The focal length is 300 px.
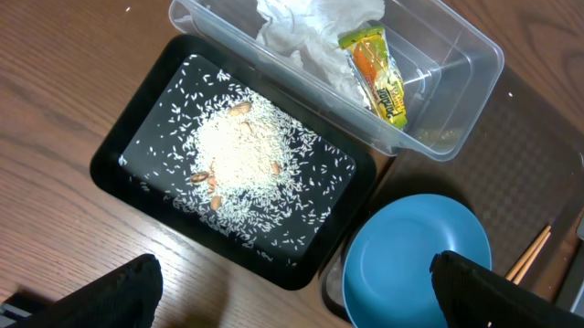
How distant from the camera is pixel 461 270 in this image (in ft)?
0.265

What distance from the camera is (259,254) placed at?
0.372 meters

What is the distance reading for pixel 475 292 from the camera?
0.074m

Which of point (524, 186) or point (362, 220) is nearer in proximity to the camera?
point (362, 220)

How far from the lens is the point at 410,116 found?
38.7 cm

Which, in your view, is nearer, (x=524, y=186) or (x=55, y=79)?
(x=55, y=79)

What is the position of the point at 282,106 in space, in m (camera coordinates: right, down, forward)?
(-0.011, -0.070, 0.362)

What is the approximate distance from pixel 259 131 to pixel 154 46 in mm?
151

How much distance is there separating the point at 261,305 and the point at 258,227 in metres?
0.104

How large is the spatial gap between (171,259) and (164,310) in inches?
2.58

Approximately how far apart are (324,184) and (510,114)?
0.962ft

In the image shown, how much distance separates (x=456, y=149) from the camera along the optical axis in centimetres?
29.4

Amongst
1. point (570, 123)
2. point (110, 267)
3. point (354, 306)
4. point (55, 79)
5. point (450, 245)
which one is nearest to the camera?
point (55, 79)

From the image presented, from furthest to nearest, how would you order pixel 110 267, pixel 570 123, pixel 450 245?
pixel 570 123 > pixel 450 245 > pixel 110 267

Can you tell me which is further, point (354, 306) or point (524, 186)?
point (524, 186)

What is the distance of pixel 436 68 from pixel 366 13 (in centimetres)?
13.3

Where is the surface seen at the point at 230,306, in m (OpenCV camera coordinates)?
(-0.078, 0.181, 0.374)

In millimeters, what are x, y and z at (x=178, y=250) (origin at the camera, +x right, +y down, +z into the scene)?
(-137, 105, 358)

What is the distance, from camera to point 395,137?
0.316m

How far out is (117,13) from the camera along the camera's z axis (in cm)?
32.8

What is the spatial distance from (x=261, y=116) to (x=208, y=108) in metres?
0.062

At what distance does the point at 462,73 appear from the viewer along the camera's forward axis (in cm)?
33.8

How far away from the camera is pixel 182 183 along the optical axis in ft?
1.149
